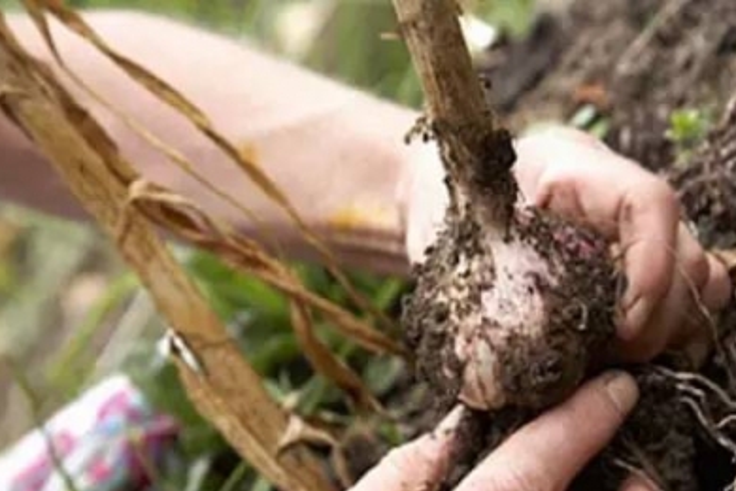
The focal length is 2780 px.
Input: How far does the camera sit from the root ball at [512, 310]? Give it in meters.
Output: 0.827 m.
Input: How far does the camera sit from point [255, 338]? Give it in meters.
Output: 1.191 m.
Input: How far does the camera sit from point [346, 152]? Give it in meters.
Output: 1.029 m.
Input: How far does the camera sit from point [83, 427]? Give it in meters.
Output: 1.160 m.
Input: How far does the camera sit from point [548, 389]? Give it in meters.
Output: 0.836 m.
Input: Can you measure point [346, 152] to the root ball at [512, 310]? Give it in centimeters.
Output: 21.9 cm.
